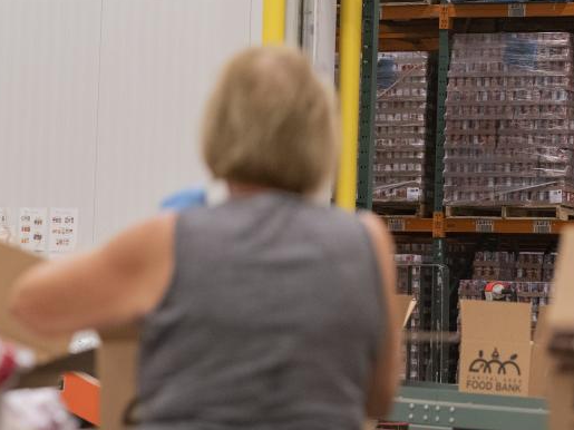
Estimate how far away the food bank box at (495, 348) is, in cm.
933.9
